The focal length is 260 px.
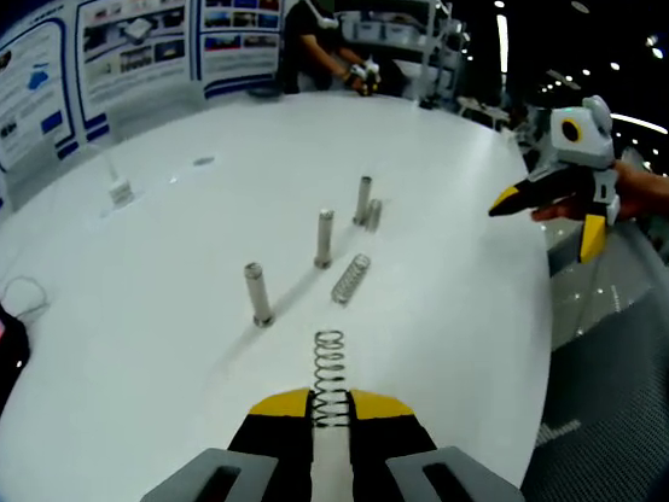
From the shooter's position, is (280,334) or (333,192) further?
(333,192)

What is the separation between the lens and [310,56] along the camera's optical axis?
3.694ft

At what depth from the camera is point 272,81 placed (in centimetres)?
220.7

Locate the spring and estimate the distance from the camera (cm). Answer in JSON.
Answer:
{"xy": [329, 359], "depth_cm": 17.3}

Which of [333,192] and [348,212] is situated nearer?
[348,212]

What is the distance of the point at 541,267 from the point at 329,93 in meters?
1.427

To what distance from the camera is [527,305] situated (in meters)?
0.225

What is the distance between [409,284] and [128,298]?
0.276m

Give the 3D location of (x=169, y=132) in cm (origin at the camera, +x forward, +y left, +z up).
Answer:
(63.2, 51.7, 39.4)

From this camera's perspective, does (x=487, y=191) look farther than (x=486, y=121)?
No

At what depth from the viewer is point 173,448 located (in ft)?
0.342

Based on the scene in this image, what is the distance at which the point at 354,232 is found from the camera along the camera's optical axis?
0.286m

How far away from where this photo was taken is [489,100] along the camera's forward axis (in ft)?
14.156

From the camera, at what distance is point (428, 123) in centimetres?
88.2

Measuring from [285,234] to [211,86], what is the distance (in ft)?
7.463

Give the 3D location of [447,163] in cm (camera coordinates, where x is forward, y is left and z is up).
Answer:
(52.0, -25.6, 20.2)

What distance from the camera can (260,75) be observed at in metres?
2.047

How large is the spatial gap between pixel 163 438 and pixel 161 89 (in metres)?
1.082
